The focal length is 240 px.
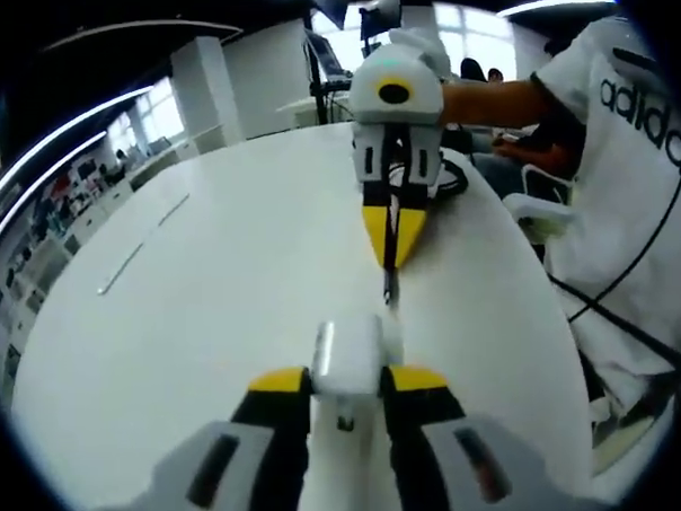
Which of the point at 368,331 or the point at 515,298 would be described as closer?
the point at 368,331

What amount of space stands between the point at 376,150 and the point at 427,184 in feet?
0.184

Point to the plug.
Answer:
[388, 287]

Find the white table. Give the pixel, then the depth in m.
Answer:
[226,270], 0.228 m

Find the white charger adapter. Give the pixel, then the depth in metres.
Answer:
(347,358), 0.105 metres

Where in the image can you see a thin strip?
(123, 266)

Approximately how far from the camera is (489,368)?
0.115m

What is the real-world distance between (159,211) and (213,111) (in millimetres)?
3967

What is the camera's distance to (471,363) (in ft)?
0.397

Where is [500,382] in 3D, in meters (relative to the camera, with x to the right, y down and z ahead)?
(0.098, 0.078, 0.105)

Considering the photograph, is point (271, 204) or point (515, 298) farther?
point (271, 204)

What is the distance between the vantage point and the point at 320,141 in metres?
0.553

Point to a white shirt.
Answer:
(637, 157)

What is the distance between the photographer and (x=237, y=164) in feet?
1.808

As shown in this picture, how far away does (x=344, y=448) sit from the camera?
0.098 m

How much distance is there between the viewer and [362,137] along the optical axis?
202 millimetres

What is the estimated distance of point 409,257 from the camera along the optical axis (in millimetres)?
200

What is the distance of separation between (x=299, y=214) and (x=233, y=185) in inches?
8.96

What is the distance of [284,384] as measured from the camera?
8.8cm

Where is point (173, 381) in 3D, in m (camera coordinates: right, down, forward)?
(-0.135, 0.101, 0.135)

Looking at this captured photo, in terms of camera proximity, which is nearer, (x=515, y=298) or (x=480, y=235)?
(x=515, y=298)

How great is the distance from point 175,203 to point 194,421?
483mm
